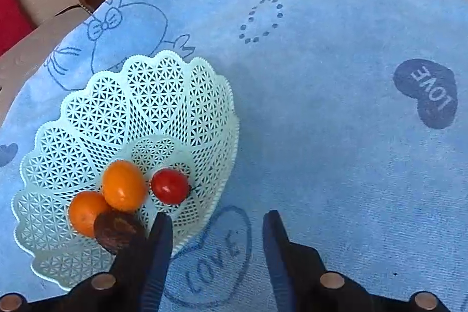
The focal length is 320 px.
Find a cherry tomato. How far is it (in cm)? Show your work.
Location: (169, 184)
Edges: (152, 177), (188, 195)
Size in pixels = sqrt((188 - 152)^2 + (195 - 177)^2) = 40 px
Actual size: about 3.1 cm
Depth = focal length * actual size / size in pixels = 320 * 3.1 / 40 = 24.8 cm
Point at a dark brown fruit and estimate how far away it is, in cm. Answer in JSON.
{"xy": [115, 228], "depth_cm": 22.2}
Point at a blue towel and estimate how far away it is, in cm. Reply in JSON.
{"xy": [446, 140], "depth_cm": 20.1}
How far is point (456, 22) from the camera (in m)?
0.257
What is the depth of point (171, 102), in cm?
29.8
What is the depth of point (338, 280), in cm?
7.8
